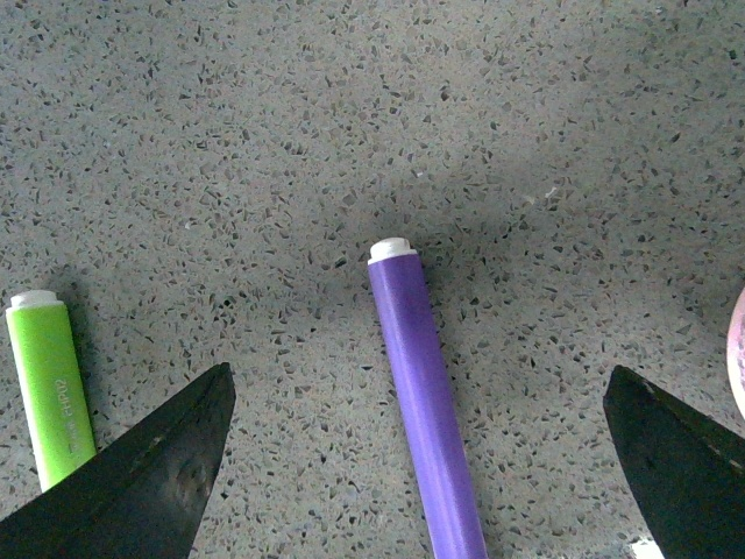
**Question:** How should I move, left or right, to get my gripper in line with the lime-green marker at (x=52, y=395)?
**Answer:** left

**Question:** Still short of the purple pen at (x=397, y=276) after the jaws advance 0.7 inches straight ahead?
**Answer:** yep

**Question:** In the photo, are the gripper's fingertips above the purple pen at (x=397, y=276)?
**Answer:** nope

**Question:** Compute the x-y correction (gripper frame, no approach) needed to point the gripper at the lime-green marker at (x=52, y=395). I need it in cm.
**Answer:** 10.7 centimeters left, 3.1 centimeters down

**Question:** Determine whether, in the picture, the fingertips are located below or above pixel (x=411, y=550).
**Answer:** above

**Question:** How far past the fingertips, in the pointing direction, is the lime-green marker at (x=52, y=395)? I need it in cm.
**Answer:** 2.9 centimeters

